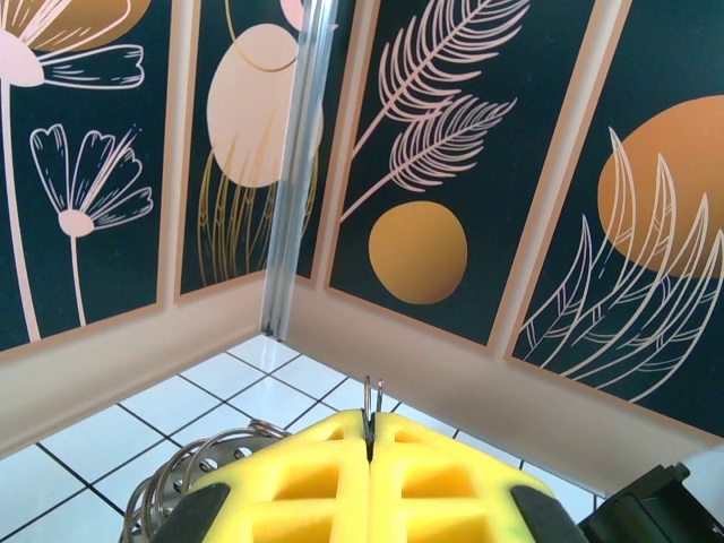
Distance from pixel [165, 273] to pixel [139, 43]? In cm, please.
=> ~30.0 centimetres
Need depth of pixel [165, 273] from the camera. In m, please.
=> ~0.648 metres
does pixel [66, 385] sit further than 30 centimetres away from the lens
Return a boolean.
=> True
